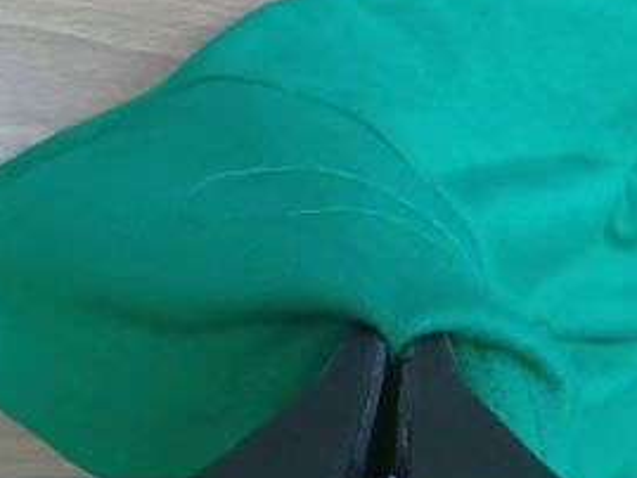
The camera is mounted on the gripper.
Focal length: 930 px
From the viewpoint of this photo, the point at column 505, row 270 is 29.4 cm away.
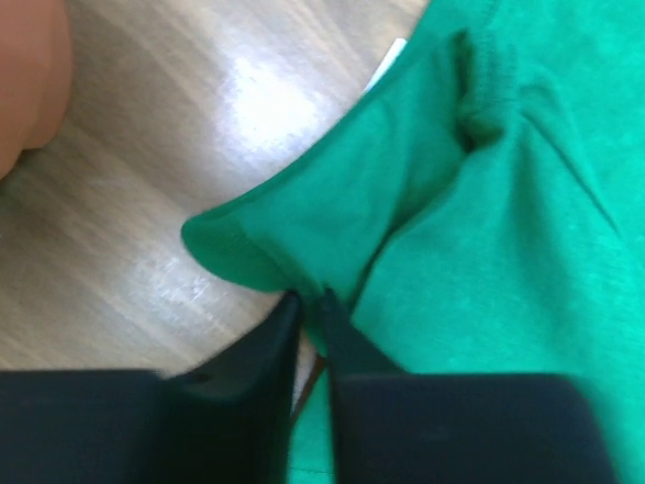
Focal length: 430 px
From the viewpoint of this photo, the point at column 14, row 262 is 14.7 cm away.
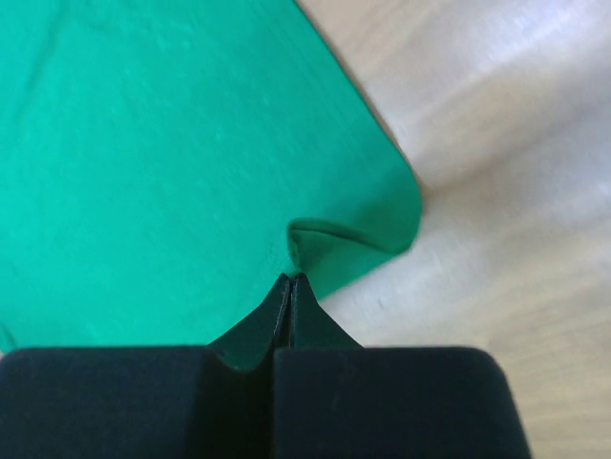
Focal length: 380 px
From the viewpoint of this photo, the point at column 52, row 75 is 28.1 cm away.
